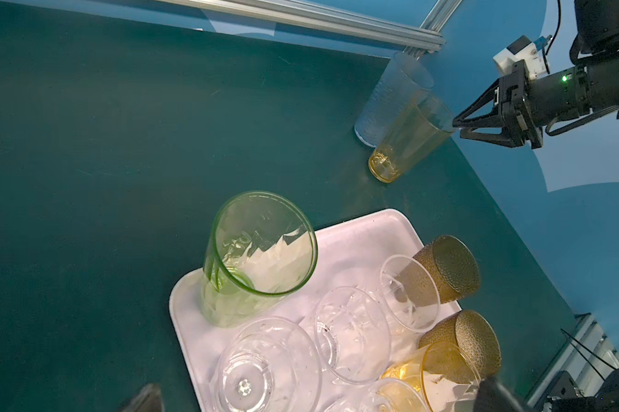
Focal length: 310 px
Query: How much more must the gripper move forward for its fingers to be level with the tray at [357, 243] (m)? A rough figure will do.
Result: 0.32 m ahead.
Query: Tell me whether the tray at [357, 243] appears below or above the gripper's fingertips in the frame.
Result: The tray at [357, 243] appears above the gripper's fingertips in the frame.
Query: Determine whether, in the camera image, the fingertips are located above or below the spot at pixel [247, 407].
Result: The fingertips appear above the spot at pixel [247, 407] in the camera image.
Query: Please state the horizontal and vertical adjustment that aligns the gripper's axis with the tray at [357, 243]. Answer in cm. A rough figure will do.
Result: It's 6 cm right and 16 cm down in the gripper's frame.
